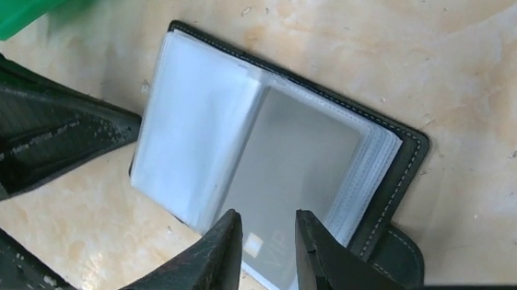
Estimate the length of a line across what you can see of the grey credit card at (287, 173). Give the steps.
Actual span ≈ 8.5 cm
Endpoints: (245, 262), (317, 110)
Span in the image = √((317 − 245)² + (262 − 110)²) = 168 px
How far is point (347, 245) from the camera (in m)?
0.177
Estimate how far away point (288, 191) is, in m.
0.186
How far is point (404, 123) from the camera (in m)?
0.170
